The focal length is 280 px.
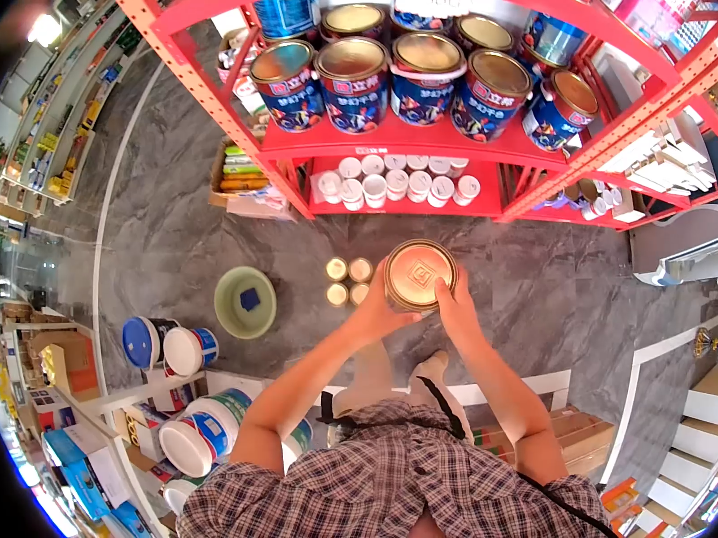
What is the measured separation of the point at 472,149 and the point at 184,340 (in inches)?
68.85

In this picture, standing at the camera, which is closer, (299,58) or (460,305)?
(460,305)

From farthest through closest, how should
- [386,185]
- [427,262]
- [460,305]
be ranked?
[386,185] > [427,262] > [460,305]

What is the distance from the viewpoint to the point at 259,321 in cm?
147.4

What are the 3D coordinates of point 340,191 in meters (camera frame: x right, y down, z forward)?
(-0.089, -0.349, 1.207)

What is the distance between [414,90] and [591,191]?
1308 millimetres

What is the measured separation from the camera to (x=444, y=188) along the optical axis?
3.871 ft

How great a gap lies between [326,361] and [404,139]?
1053 millimetres

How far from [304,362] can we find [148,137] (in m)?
2.896

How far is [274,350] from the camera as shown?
1467 millimetres

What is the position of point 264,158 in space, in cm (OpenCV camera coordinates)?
(-31.0, -34.9, 79.4)

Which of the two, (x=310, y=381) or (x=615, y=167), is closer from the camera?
(x=310, y=381)

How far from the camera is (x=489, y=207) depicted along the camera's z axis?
4.422 feet

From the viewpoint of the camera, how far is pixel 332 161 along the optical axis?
1.405 m

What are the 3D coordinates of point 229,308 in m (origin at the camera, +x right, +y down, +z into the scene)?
(-0.761, 0.232, 1.481)

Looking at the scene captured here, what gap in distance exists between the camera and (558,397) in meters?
1.336

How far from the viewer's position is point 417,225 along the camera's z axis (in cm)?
147.1

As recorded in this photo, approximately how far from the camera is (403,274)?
41.6 centimetres

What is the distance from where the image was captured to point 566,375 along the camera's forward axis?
4.407ft

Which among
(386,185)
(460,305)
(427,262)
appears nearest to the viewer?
(460,305)

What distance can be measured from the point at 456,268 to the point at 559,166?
2.483 ft

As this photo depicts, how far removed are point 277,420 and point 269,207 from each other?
1171 mm
